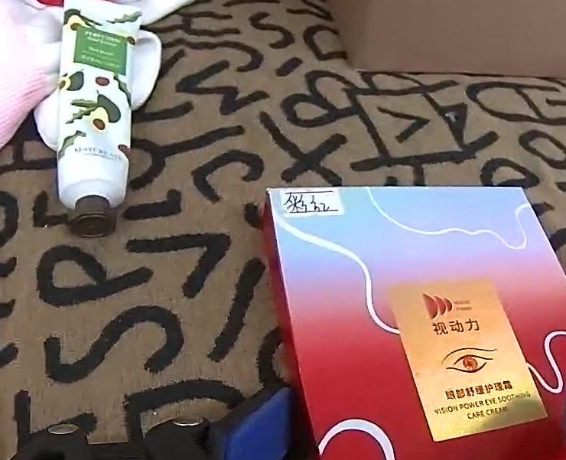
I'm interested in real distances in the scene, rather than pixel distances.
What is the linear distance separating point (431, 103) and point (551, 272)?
4.97 inches

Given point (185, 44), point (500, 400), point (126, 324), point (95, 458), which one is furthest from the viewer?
point (185, 44)

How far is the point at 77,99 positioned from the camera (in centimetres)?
20.5

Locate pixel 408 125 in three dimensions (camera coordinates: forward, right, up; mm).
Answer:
(256, 56, 49)

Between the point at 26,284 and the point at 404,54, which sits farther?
the point at 404,54

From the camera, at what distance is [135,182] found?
8.47 inches

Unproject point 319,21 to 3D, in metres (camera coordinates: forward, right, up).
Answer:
(0.308, 0.016, 0.117)

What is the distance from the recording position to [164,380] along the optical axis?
0.545 ft

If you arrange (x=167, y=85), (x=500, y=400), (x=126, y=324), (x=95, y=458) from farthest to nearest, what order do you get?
(x=167, y=85)
(x=126, y=324)
(x=500, y=400)
(x=95, y=458)

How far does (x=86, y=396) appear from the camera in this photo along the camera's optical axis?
160 millimetres

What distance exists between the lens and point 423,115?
0.262m

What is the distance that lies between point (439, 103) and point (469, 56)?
0.129 ft

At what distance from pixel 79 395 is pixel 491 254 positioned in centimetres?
13.7

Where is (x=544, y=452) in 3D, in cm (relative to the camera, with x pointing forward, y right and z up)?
(13.3, 6.8, -6.0)

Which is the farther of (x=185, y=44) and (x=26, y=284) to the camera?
(x=185, y=44)

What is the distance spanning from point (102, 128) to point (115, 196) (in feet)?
0.092

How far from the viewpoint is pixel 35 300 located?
17.9cm

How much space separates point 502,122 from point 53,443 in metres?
0.253

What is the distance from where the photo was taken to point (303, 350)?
150mm

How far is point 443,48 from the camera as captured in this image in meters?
0.279

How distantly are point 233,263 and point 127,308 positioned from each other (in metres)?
0.040

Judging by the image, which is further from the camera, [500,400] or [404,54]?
[404,54]

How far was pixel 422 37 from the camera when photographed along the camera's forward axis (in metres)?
0.272
